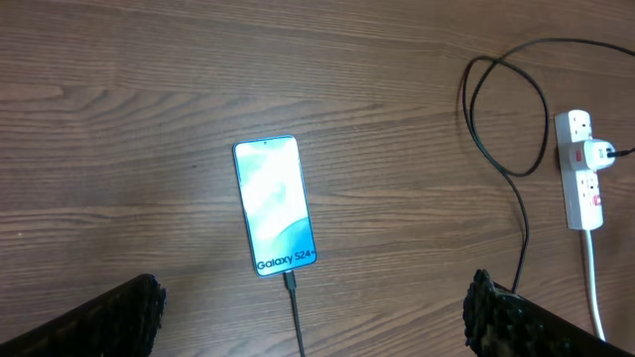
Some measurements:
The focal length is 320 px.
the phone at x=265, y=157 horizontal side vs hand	left
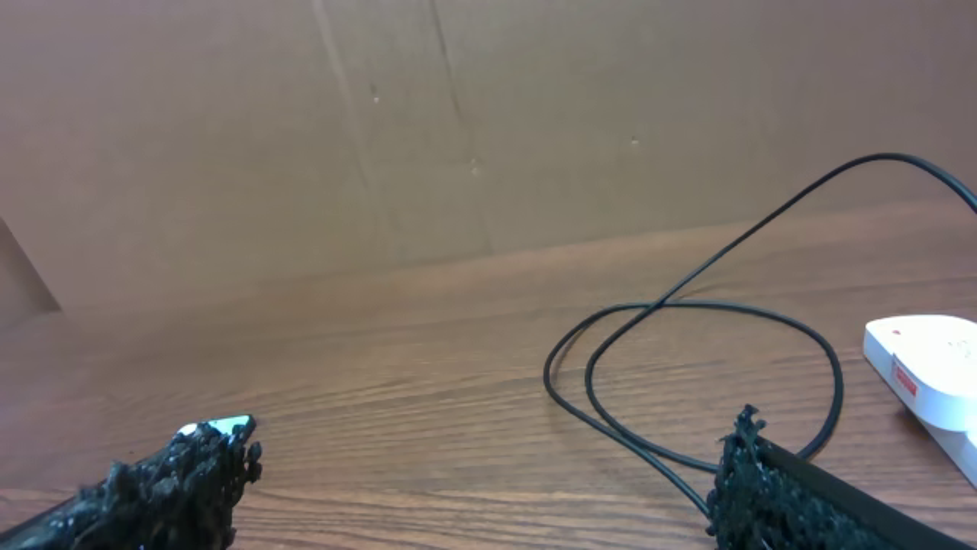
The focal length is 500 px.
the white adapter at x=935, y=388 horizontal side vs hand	right
